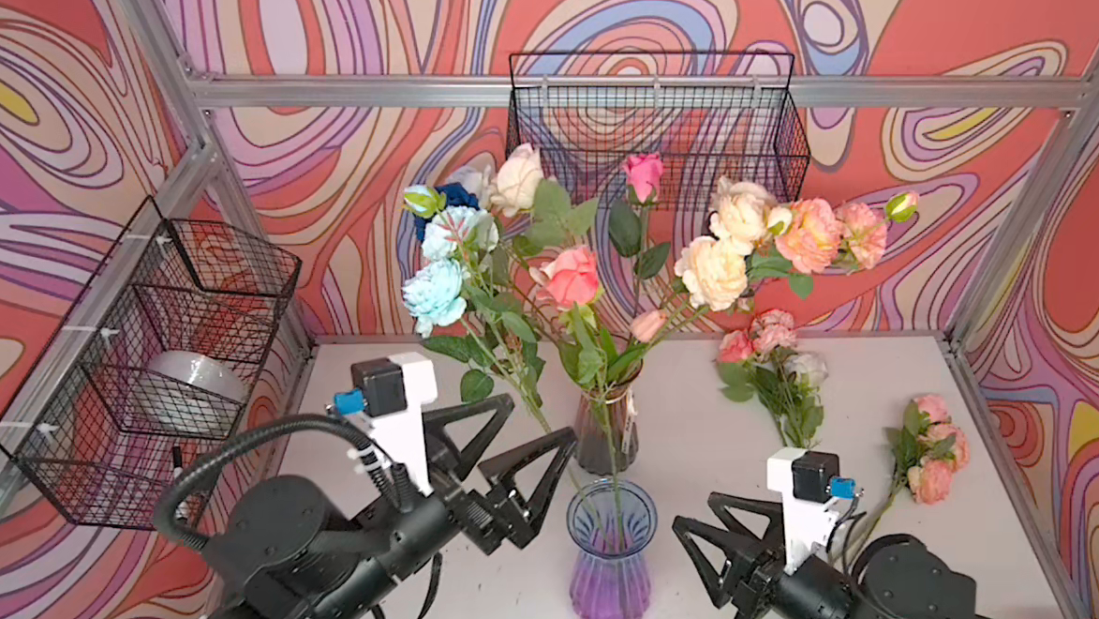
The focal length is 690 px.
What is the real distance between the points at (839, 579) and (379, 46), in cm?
85.4
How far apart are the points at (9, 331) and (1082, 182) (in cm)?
131.3
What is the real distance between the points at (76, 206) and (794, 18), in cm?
87.8
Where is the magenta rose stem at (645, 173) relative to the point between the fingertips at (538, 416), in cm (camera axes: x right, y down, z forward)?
9.8, -27.4, 25.3
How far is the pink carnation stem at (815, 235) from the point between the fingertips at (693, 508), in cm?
31.4
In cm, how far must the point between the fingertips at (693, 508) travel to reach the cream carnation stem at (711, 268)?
25.8
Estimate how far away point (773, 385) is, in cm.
114.8
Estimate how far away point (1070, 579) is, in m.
0.994
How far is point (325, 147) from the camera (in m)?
0.997
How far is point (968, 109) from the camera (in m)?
0.979
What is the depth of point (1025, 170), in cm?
104.9
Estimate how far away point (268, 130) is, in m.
0.971
